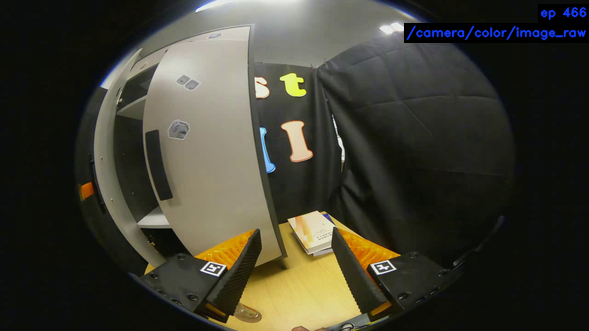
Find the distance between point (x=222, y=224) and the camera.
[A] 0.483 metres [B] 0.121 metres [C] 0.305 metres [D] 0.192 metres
C
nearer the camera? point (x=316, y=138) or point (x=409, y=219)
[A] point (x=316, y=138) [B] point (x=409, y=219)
B
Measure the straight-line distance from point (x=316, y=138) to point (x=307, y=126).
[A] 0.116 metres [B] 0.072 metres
A
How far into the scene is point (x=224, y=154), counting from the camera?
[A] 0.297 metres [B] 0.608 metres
A
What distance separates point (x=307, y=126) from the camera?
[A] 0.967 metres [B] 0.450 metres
A
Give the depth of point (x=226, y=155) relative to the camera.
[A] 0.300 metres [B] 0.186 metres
A
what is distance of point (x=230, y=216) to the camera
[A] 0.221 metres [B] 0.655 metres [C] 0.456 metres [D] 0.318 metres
D
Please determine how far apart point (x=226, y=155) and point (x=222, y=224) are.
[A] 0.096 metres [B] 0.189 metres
B
